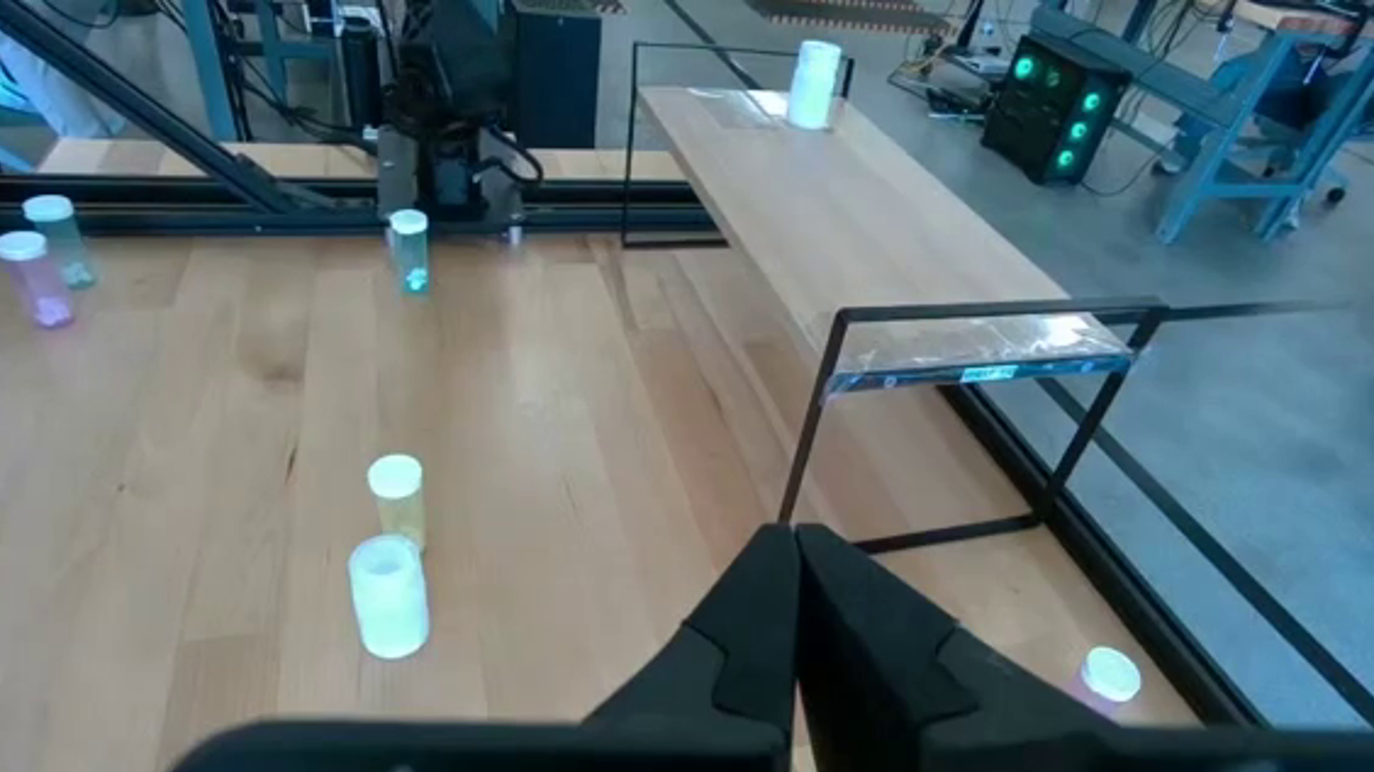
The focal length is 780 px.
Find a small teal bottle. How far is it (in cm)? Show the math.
Location: (410, 222)
Opposite edges: (407, 210), (410, 293)
Span in the image = sqrt((410 - 407)^2 + (293 - 210)^2) = 83 px
Physical span ≈ 6.7 cm
Distance = focal length * physical span / span in the image = 780 * 6.7 / 83 = 63.0 cm
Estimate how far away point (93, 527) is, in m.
0.426
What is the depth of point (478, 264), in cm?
68.8
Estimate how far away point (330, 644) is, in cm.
39.7
